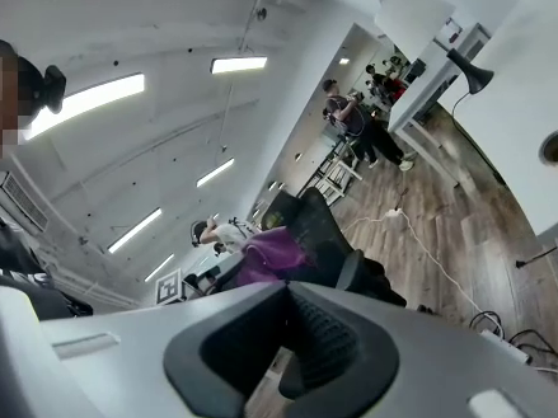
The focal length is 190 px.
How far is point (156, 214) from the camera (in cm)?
308.6
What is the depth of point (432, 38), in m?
0.340
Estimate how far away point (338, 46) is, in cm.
315.9
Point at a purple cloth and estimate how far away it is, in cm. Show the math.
Position in the image: (273, 253)
Opposite edges: (242, 265), (299, 246)
Size in pixels = √((299 − 242)² + (265 − 246)²) = 60 px
Actual size ≈ 11.2 cm
Distance = focal length × actual size ÷ size in pixels = 190 × 11.2 ÷ 60 = 35.5 cm
